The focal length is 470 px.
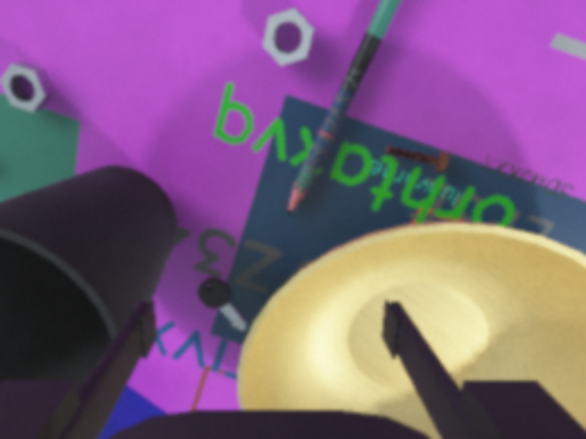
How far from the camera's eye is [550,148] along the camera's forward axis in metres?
0.226

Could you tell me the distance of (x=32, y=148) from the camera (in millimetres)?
246

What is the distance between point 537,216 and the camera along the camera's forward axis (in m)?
0.238

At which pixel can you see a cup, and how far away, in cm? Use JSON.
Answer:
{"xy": [16, 295], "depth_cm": 21.1}

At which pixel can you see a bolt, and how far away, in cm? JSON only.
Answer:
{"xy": [435, 161], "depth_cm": 22.5}

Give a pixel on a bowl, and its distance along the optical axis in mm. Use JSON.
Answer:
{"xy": [467, 320], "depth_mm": 259}

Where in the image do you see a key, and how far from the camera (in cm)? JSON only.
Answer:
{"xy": [220, 299], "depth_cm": 26.8}

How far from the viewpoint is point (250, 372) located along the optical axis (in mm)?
230

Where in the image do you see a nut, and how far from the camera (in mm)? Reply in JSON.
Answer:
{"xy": [272, 44], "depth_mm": 209}

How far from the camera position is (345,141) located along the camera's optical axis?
232mm

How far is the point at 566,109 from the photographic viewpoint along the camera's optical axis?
219 mm

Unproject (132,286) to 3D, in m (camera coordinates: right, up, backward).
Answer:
(-0.061, -0.026, -0.174)

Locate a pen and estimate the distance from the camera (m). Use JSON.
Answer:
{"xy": [358, 66], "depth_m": 0.212}

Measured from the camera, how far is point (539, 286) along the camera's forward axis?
231mm

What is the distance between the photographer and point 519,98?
0.718 ft
